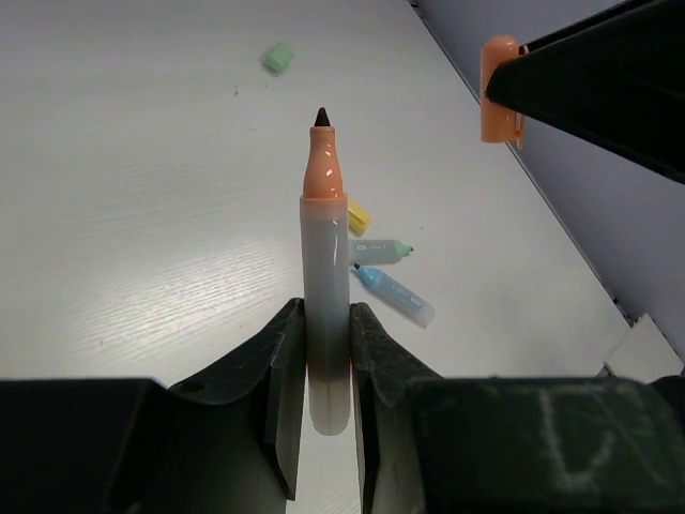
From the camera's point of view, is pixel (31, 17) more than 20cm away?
Yep
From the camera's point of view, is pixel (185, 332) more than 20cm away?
Yep
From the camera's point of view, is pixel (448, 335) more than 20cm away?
Yep
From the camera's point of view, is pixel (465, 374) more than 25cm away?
Yep
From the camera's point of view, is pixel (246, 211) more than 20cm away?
Yep
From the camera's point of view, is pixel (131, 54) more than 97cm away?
Nope
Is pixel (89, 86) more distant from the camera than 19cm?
Yep
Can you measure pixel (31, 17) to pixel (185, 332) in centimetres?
Approx. 32.9cm
